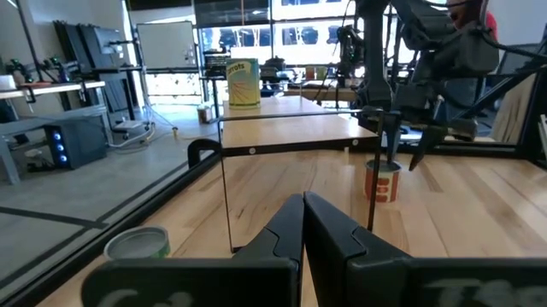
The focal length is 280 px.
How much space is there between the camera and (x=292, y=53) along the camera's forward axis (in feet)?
13.322

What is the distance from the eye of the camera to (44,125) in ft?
9.166

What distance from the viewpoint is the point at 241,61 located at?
0.521 meters

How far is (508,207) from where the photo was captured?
1.484 ft

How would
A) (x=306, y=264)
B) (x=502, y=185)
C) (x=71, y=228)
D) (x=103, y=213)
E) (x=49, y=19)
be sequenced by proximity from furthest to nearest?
(x=49, y=19) → (x=103, y=213) → (x=71, y=228) → (x=502, y=185) → (x=306, y=264)

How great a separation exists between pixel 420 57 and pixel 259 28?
4.022m

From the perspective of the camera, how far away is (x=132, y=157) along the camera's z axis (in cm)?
332.4

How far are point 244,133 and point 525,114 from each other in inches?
26.40

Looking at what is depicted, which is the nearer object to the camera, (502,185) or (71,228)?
(502,185)

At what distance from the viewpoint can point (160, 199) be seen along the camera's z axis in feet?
1.613

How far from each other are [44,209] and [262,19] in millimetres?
3533

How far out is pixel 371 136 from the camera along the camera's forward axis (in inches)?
13.88

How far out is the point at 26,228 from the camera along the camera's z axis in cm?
193.9

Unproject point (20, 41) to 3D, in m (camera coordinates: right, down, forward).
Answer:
(-3.282, -1.478, 3.522)

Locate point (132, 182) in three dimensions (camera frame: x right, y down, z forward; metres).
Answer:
(-1.367, 0.253, 2.629)

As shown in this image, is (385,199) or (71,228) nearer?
(385,199)

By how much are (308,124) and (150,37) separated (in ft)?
14.766
